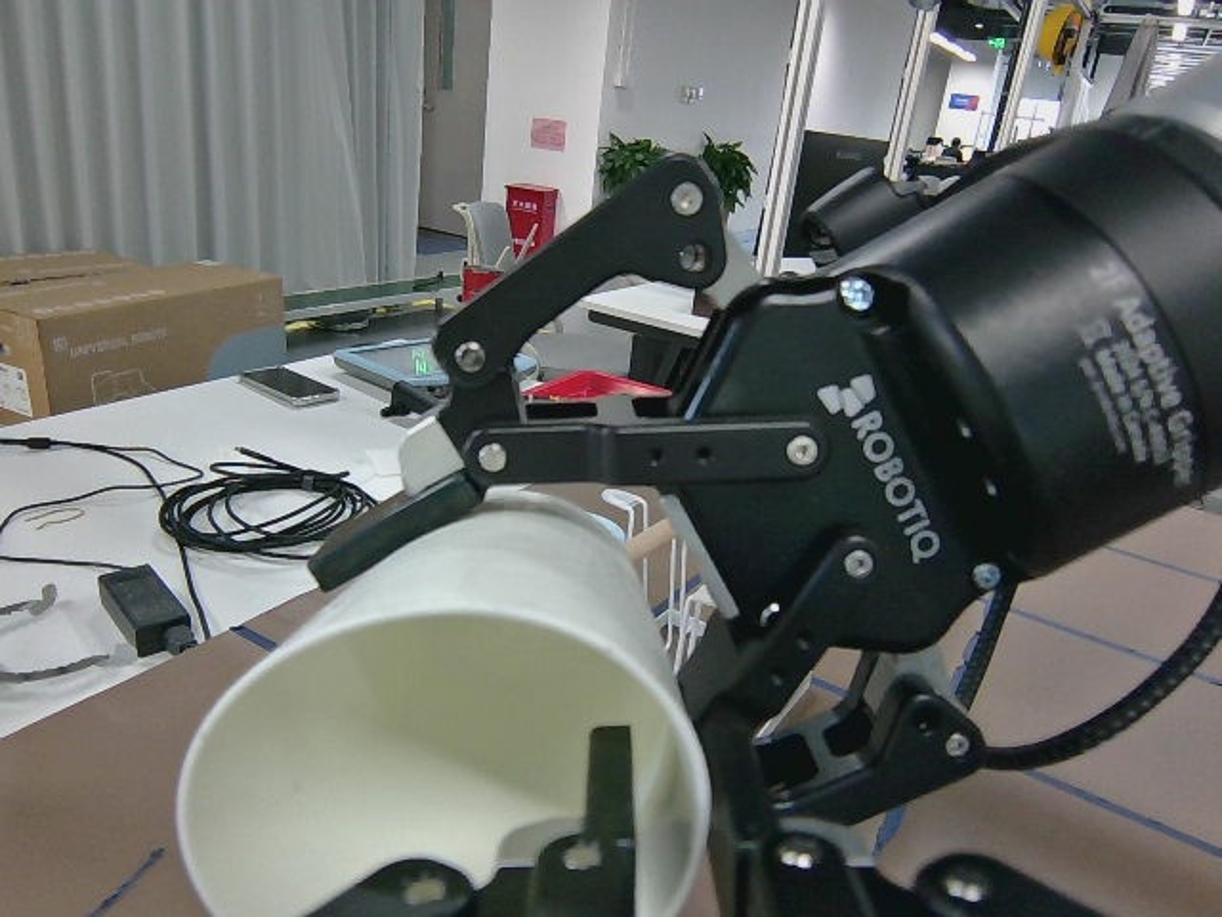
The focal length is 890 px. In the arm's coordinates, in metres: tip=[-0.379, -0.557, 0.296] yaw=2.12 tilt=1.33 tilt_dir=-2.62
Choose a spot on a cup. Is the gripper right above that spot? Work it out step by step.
Cup: pixel (417, 725)
Where the gripper would land: (684, 779)
Gap right in the image ≈ -0.054 m
Gap up in the image ≈ 0.025 m
Image right, in the arm's axes = (cos(yaw), sin(yaw)) = (cos(2.12), sin(2.12)) = (-0.522, 0.853)
Image up, in the arm's axes = (-sin(yaw), cos(yaw)) = (-0.853, -0.522)
Move = gap right · image right + gap up · image up = -0.054 · (-0.522, 0.853) + 0.025 · (-0.853, -0.522) = (0.007, -0.059) m
Goal = tip + move = (-0.379, -0.557) + (0.007, -0.059) = (-0.372, -0.616) m
Length of the move = √(0.007² + (-0.059)²) = 0.059 m
Lined up (within 0.02 m)? 0.059 ≥ 0.02, so no
